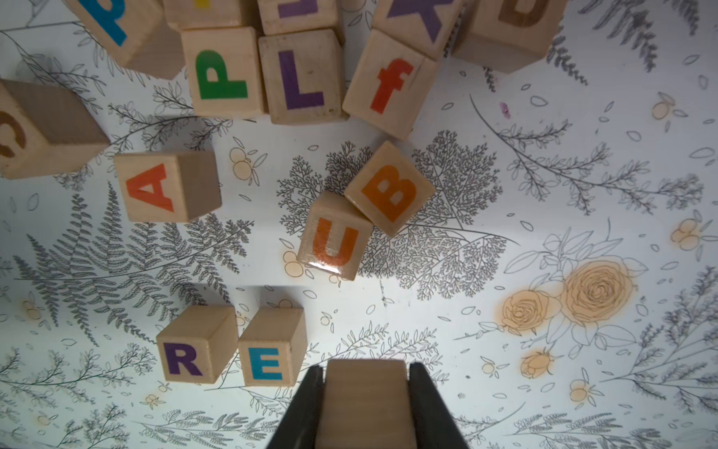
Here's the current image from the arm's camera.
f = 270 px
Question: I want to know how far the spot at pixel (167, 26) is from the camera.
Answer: 0.11 meters

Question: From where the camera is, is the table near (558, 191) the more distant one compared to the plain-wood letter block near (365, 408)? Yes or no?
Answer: Yes

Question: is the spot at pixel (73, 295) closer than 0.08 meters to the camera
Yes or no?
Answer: No

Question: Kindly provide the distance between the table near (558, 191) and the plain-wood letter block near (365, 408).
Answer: 0.14 meters

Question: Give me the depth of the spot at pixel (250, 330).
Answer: 0.15 meters

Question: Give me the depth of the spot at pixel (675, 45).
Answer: 0.12 meters

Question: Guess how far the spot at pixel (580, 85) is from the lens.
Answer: 0.13 meters

